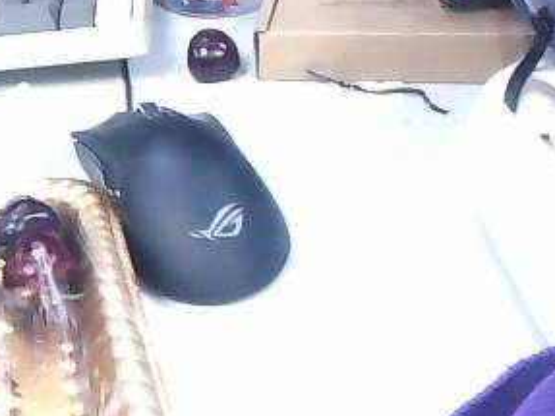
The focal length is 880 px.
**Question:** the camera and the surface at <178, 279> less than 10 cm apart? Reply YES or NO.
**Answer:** NO

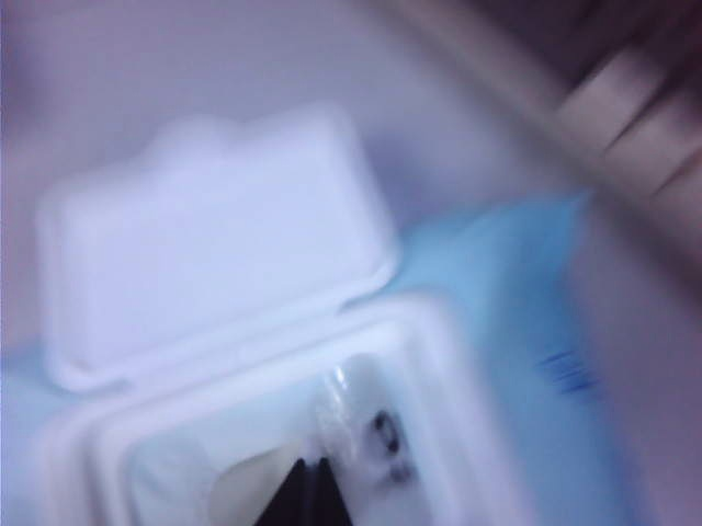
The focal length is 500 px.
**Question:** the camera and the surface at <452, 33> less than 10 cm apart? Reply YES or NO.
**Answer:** NO

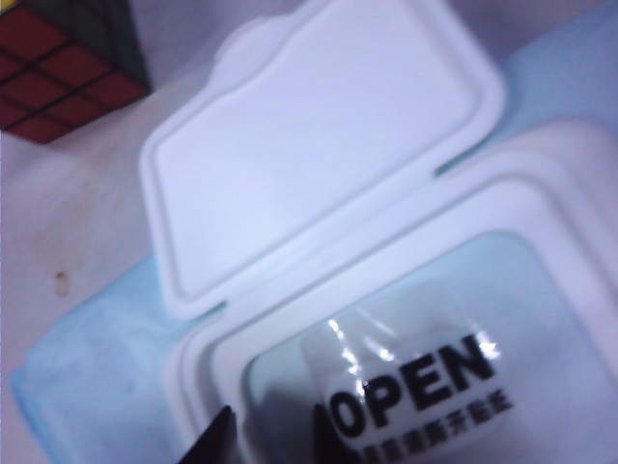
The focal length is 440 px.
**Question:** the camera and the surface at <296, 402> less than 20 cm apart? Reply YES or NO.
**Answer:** YES

